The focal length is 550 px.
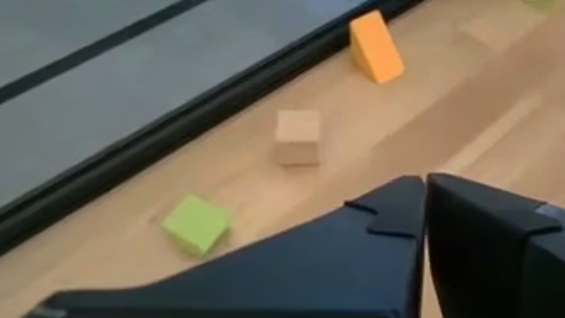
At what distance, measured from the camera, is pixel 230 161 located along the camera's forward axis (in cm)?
43.5

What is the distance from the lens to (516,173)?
1.282 feet

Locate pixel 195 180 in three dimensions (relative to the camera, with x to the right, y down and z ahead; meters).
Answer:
(-0.063, 0.015, 0.429)

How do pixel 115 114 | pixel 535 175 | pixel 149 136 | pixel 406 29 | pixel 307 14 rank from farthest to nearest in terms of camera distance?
1. pixel 307 14
2. pixel 115 114
3. pixel 406 29
4. pixel 149 136
5. pixel 535 175

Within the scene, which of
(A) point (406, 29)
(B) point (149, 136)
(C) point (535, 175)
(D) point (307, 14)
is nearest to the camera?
(C) point (535, 175)

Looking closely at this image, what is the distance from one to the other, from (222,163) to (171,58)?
146.9 centimetres

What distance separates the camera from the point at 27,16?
6.731ft

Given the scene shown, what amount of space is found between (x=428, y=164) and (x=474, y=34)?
16.5 cm

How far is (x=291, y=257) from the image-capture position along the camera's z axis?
0.06 metres

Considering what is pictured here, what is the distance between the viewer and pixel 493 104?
0.43 metres

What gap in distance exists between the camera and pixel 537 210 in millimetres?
70

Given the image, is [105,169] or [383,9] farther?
[383,9]

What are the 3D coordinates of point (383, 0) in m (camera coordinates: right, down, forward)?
(0.097, -0.153, 0.512)

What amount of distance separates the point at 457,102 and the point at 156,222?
0.25 m

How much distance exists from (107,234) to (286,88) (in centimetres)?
18.1

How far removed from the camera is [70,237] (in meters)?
0.41

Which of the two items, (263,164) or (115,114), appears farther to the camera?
(115,114)

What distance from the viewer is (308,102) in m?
0.46

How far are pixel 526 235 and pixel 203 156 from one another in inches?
15.42

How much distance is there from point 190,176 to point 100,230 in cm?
7.1

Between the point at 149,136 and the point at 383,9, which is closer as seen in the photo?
the point at 149,136

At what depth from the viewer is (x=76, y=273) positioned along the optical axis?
1.294 feet

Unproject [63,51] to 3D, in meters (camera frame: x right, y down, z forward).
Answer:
(-0.709, -0.357, 1.896)
